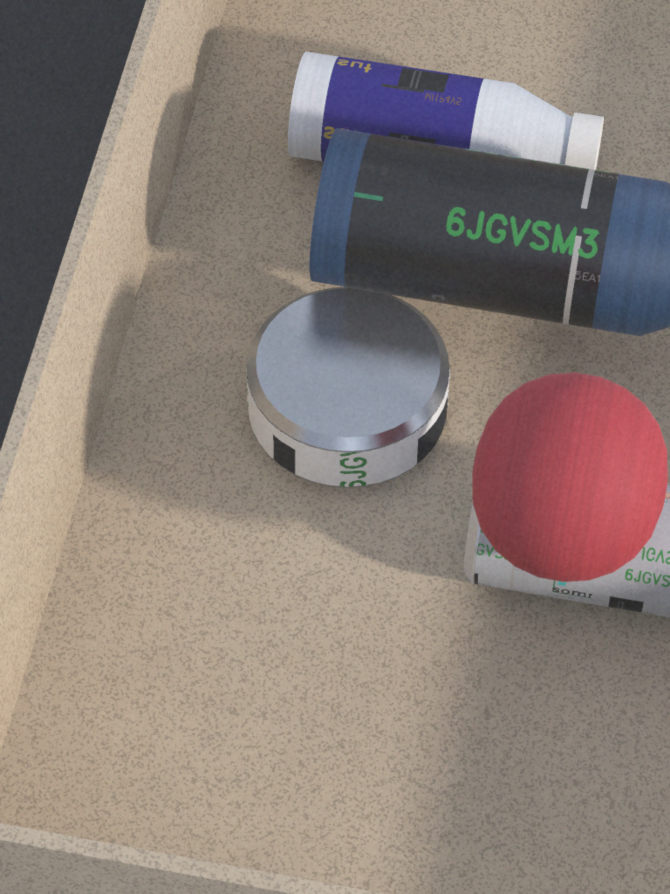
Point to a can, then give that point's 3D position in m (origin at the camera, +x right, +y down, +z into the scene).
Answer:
[347,387], at (0.005, -0.025, 1.172)

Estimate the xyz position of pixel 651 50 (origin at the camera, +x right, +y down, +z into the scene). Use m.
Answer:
(0.148, -0.186, 1.326)

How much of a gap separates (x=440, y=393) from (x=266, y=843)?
0.674ft

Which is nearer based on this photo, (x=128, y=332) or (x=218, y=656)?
(x=218, y=656)

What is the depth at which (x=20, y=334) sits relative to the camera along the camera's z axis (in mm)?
1234

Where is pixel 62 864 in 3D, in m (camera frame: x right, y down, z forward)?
(-0.093, 0.143, 0.969)

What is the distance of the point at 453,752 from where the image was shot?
1115 mm

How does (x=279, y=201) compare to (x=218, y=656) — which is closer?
(x=218, y=656)

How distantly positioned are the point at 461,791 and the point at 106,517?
192 millimetres

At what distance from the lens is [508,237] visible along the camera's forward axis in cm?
115.7

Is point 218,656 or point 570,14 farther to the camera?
point 570,14

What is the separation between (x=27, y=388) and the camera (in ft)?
3.510

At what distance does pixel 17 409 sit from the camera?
3.492 ft

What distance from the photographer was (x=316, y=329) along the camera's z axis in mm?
1189

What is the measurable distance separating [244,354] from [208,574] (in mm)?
113

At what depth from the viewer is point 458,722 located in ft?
3.684

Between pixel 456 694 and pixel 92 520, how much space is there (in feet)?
0.559

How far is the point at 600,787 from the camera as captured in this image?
1.107 metres
